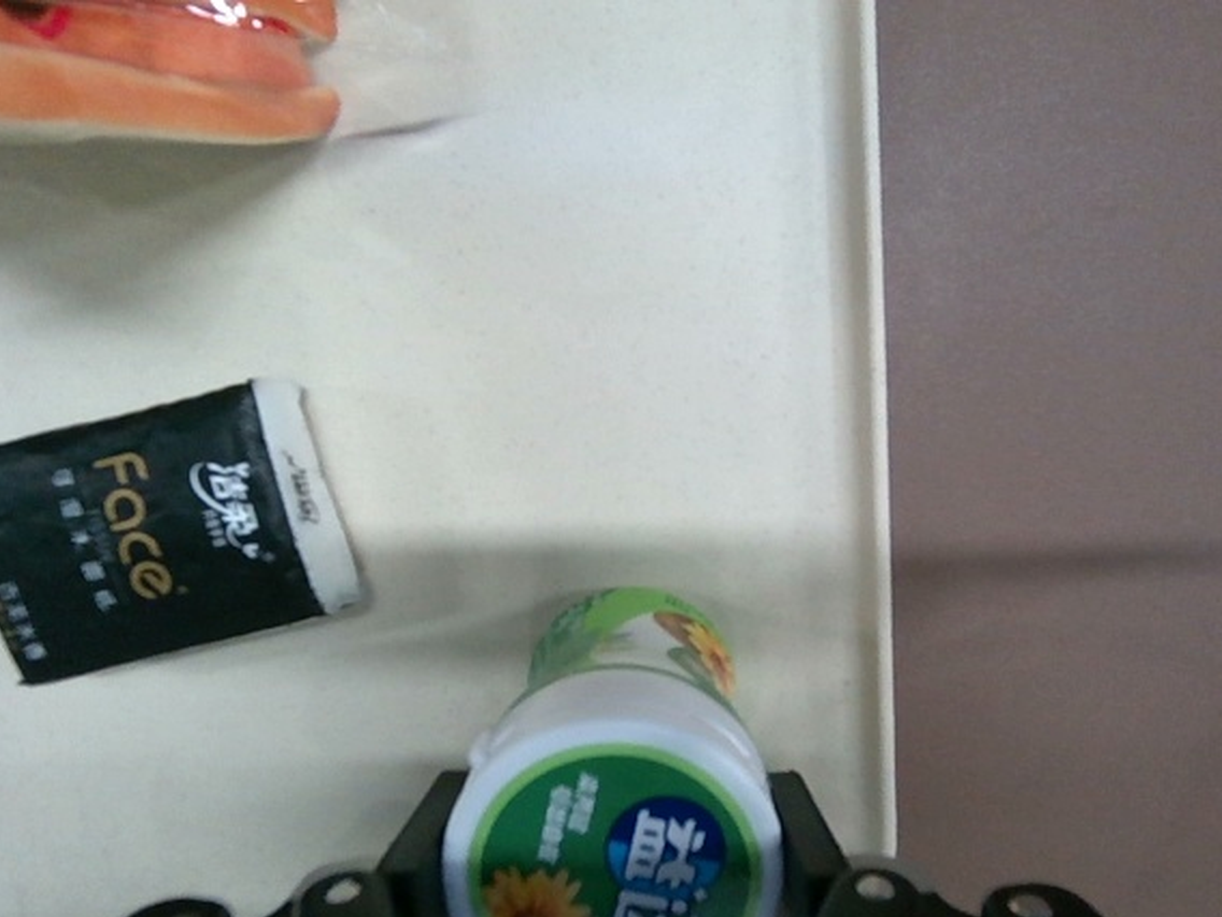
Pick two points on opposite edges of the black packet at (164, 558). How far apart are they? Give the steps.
Physical size ≈ 5.2 cm
Endpoints: (128, 415), (187, 649)
Apparent size = √((187 − 128)² + (649 − 415)²) = 241 px
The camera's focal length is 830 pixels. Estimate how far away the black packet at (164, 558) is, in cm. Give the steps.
Depth = focal length × physical size / apparent size = 830 × 5.2 / 241 = 17.9 cm
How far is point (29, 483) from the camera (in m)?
0.176
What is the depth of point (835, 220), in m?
0.194
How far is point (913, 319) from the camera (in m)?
0.199
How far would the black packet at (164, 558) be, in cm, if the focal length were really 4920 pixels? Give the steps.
Depth = focal length × physical size / apparent size = 4920 × 5.2 / 241 = 106.2 cm
